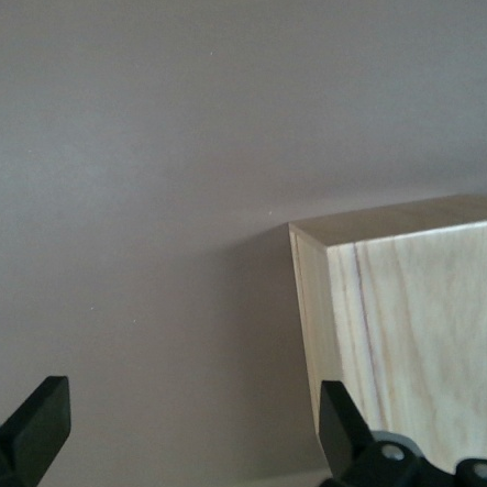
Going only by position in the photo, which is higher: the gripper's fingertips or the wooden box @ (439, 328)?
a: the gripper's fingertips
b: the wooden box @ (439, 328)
b
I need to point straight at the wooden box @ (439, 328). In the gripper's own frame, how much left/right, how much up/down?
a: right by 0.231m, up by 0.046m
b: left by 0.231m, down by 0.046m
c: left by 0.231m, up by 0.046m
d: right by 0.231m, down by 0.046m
d
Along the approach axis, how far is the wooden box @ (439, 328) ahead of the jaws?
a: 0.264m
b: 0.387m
a
